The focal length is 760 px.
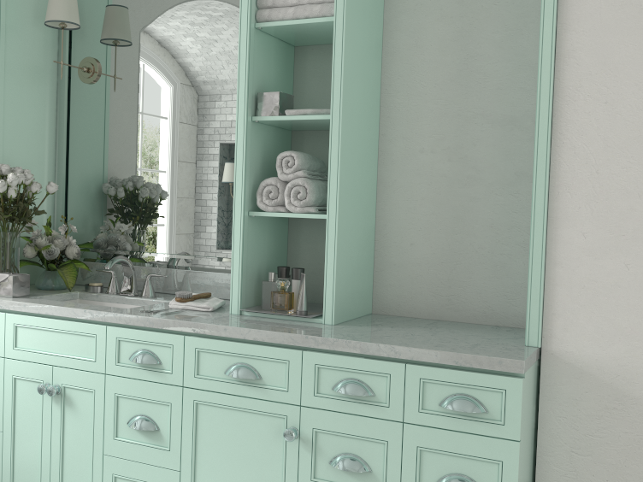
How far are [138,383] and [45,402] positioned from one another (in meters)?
0.54

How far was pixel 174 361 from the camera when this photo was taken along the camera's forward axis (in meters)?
3.10

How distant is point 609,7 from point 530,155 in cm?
71

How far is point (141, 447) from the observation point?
318cm

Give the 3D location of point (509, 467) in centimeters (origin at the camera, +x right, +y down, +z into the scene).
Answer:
(63, 76, 255)

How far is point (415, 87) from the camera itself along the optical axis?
11.2 feet

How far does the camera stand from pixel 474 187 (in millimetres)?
3301

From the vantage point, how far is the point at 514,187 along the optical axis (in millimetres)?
3233

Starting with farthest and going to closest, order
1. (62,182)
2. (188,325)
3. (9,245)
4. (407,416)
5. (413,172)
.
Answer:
(62,182) > (9,245) > (413,172) > (188,325) > (407,416)

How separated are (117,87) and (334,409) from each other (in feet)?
7.41

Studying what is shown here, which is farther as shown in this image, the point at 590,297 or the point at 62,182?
the point at 62,182

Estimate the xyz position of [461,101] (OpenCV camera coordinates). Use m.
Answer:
(0.61, -0.61, 3.32)

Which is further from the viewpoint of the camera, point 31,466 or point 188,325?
point 31,466

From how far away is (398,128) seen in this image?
11.3 ft

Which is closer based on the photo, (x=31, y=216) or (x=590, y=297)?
(x=590, y=297)

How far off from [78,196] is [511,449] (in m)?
2.77

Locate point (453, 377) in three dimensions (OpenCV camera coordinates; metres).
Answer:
(0.45, 0.47, 2.62)

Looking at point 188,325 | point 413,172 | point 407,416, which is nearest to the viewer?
point 407,416

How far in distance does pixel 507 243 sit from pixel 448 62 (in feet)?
2.74

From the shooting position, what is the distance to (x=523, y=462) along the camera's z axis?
2627mm

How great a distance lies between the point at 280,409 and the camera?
9.53ft

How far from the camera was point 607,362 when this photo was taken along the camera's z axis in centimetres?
270

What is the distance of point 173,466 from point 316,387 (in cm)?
76
